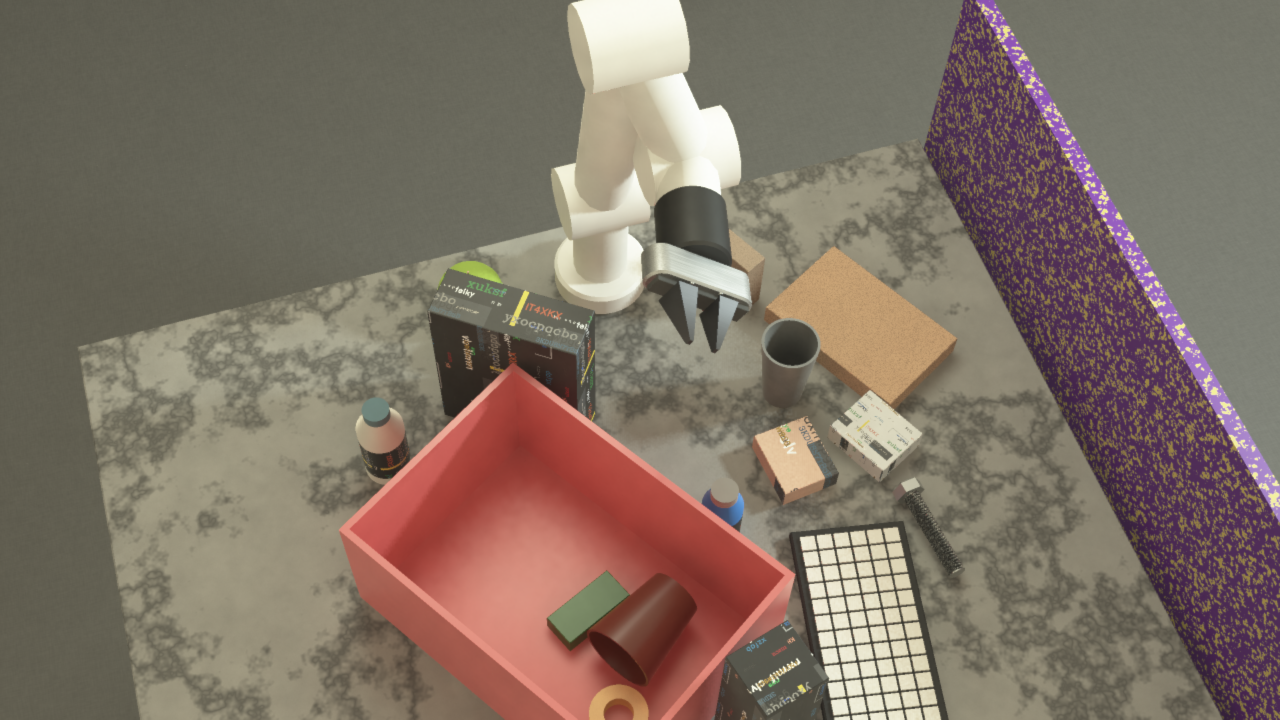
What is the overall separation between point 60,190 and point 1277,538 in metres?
2.231

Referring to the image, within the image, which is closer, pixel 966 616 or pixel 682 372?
pixel 966 616

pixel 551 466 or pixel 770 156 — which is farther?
pixel 770 156

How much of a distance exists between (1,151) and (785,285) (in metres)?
1.717

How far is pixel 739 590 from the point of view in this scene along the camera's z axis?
5.617 feet

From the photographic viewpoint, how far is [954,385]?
1.921 m

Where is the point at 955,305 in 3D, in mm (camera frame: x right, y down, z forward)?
(388, -67, 1981)

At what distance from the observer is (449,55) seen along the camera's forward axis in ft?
10.284

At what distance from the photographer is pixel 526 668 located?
172.2 cm

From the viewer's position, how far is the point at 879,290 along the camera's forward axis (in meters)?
1.954

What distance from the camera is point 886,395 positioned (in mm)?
1877

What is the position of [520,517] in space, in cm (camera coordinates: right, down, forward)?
(-13.5, 17.8, 181.5)

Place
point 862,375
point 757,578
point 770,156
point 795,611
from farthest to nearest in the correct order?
point 770,156 > point 862,375 > point 795,611 > point 757,578

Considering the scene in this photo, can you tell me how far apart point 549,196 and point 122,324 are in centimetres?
78.8

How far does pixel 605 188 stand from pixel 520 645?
503 millimetres

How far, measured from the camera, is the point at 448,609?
1756 mm

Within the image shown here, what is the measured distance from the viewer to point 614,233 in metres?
1.866

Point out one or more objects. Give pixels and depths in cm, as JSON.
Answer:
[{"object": "cup", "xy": [643, 628], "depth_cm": 166.5}, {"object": "box", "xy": [874, 435], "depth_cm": 184.9}]
